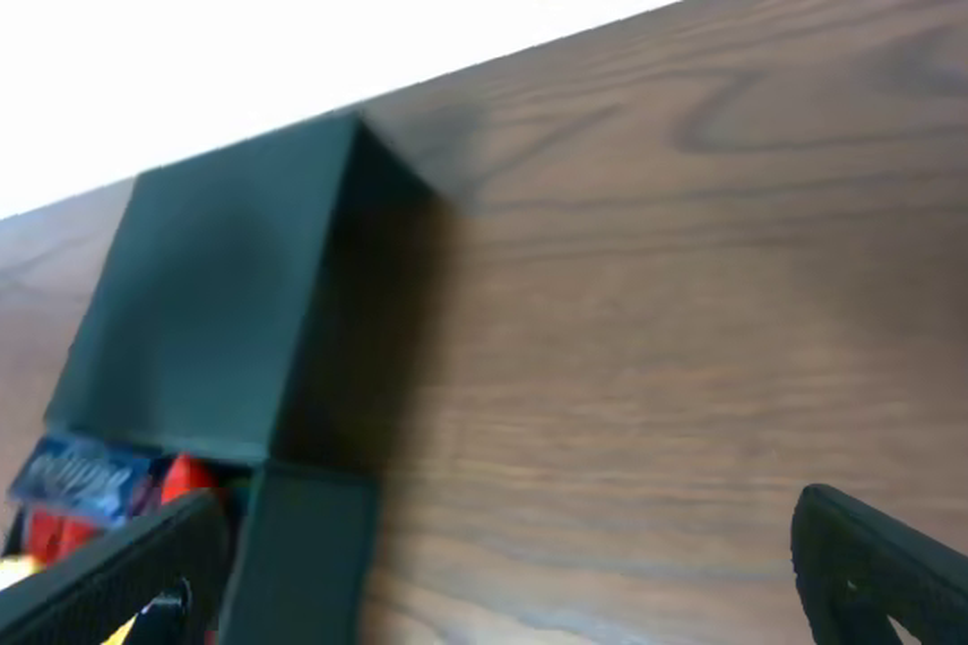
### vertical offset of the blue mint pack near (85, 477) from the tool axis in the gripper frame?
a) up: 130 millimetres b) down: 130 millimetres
b

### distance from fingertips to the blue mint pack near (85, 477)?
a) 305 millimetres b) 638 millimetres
a

